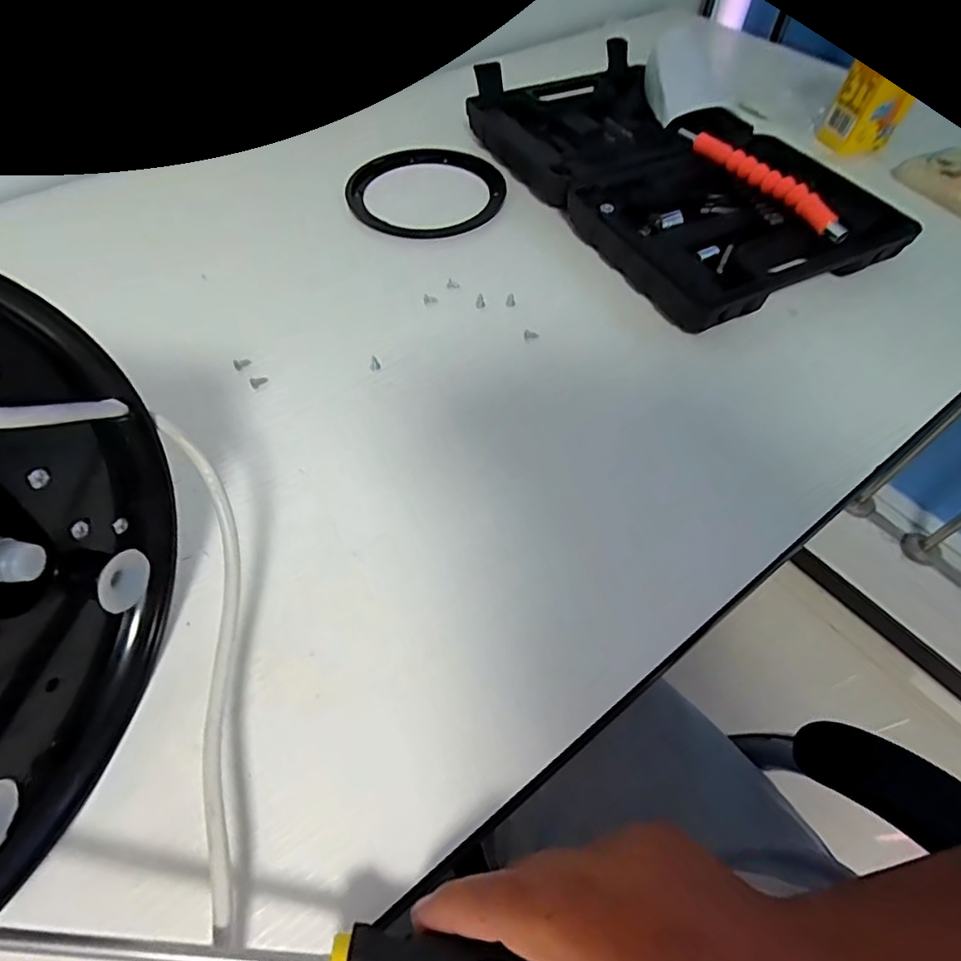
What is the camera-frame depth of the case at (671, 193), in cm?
47.0
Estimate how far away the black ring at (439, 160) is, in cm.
47.6
